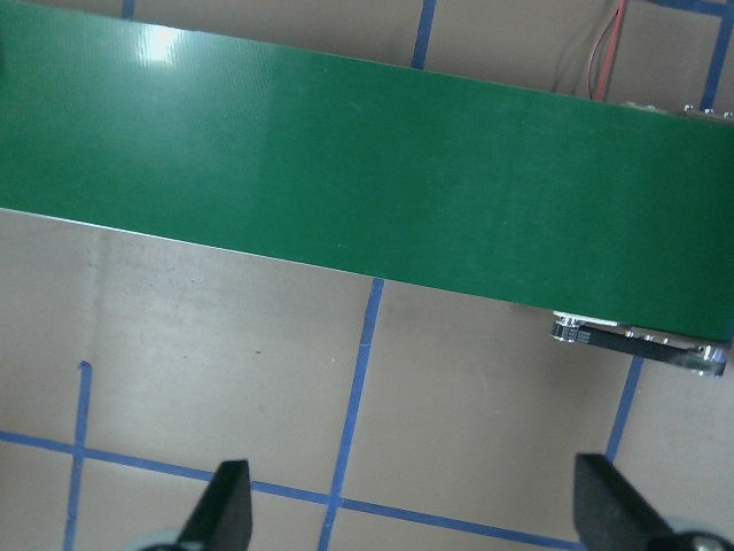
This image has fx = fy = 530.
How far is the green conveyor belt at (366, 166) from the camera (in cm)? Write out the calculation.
True span ≈ 14.5 cm
Opposite edges: (347, 270), (385, 65)
Span in the image = √((385 − 347)² + (270 − 65)²) = 208 px
Depth = focal length × true span ÷ span in the image = 530 × 14.5 ÷ 208 = 36.9 cm
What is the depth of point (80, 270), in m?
0.473
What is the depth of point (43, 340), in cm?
48.6
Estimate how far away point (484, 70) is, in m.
0.433
